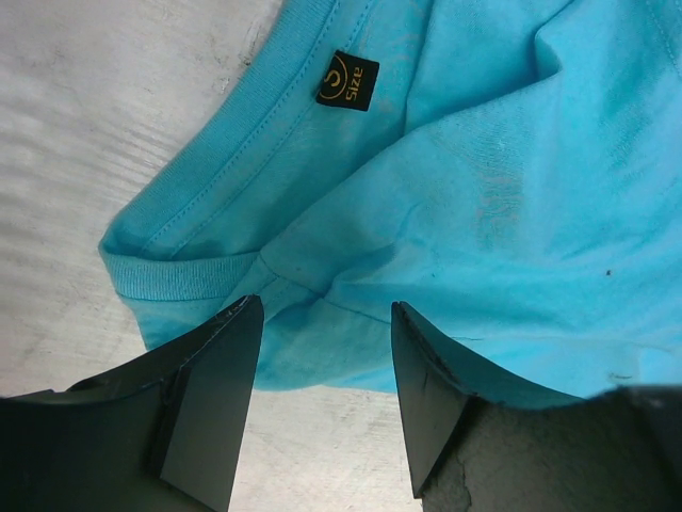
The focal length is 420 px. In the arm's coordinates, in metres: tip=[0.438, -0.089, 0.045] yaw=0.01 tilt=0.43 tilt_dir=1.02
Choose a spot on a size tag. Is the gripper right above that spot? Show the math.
Size tag: at (346, 88)
Going straight down, the gripper lands at: (315, 280)
Error right in the picture ~ 0.012 m
Error up in the picture ~ 0.071 m
Picture right, in the arm's axes = (cos(yaw), sin(yaw)) = (cos(0.01), sin(0.01)) = (1.000, 0.010)
Picture up, in the arm's axes = (-sin(yaw), cos(yaw)) = (-0.010, 1.000)
Move = error right * picture right + error up * picture up = 0.012 * (1.000, 0.010) + 0.071 * (-0.010, 1.000) = (0.011, 0.071) m
Goal = tip + move = (0.438, -0.089) + (0.011, 0.071) = (0.449, -0.018) m
Distance to move = sqrt(0.011**2 + 0.071**2) = 0.072 m
Lined up (within 0.02 m)? 0.072 >= 0.02, so no
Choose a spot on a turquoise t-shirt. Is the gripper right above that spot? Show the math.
Turquoise t-shirt: at (501, 194)
Going straight down, the gripper lands at: (315, 280)
Error right in the picture ~ 0.068 m
Error up in the picture ~ 0.034 m
Picture right, in the arm's axes = (cos(yaw), sin(yaw)) = (cos(0.01), sin(0.01)) = (1.000, 0.010)
Picture up, in the arm's axes = (-sin(yaw), cos(yaw)) = (-0.010, 1.000)
Move = error right * picture right + error up * picture up = 0.068 * (1.000, 0.010) + 0.034 * (-0.010, 1.000) = (0.068, 0.035) m
Goal = tip + move = (0.438, -0.089) + (0.068, 0.035) = (0.506, -0.054) m
Distance to move = sqrt(0.068**2 + 0.035**2) = 0.076 m
Lined up (within 0.02 m)? 0.076 >= 0.02, so no
